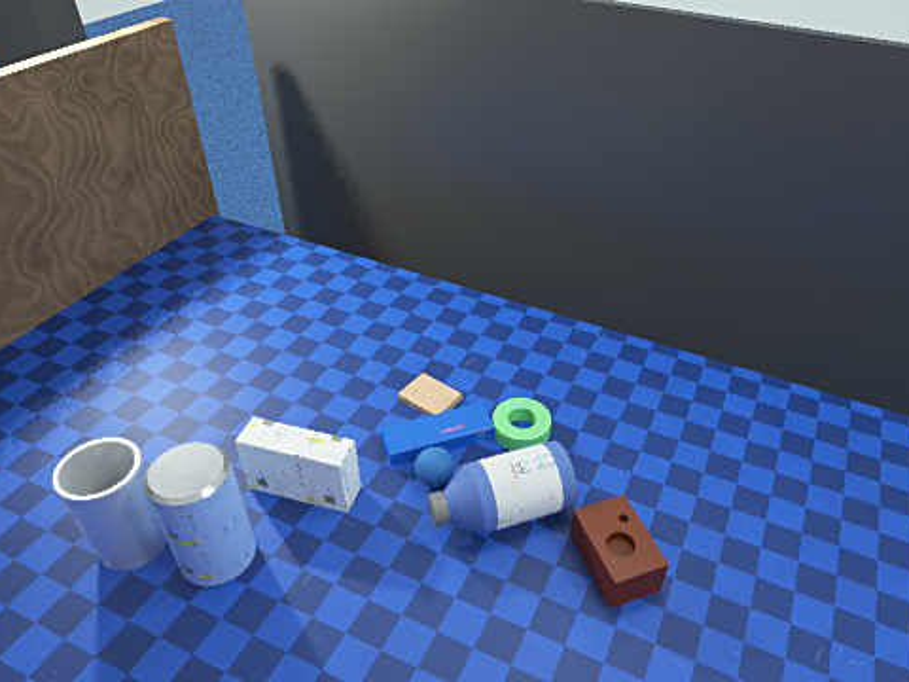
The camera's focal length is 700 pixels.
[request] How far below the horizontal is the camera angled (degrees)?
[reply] About 40°.
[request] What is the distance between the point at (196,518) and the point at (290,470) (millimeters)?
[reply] About 118mm.
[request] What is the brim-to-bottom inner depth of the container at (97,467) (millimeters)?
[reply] About 99mm.
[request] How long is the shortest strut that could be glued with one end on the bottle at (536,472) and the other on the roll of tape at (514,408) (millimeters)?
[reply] About 32mm.
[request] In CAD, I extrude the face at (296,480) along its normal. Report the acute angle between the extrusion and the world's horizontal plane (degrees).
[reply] About 0°.
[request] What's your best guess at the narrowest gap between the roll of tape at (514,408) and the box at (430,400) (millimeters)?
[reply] About 50mm.
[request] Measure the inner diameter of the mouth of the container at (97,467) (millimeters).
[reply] About 60mm.
